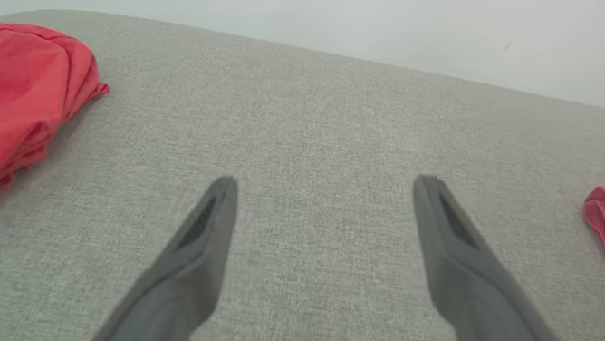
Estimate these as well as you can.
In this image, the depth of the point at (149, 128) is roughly 26.8 cm.
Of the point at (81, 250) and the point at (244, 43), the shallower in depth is the point at (81, 250).
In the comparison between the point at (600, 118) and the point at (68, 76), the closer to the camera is the point at (68, 76).
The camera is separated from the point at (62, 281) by 18.4 cm.
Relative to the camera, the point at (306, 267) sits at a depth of 20.3 cm.
